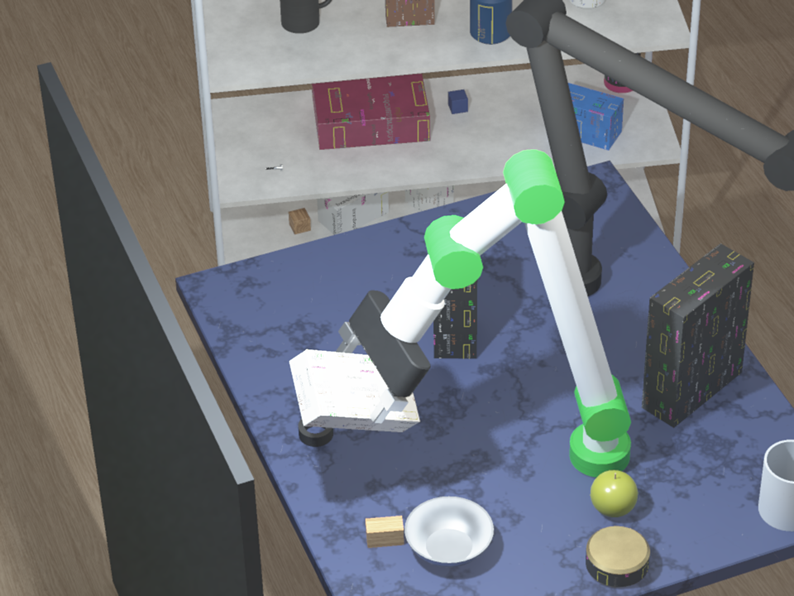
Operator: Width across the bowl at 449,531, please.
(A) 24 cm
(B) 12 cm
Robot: (B) 12 cm
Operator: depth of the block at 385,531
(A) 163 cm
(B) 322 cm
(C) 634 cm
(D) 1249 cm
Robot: (B) 322 cm
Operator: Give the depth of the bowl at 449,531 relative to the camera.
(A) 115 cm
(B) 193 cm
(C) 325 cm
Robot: (C) 325 cm
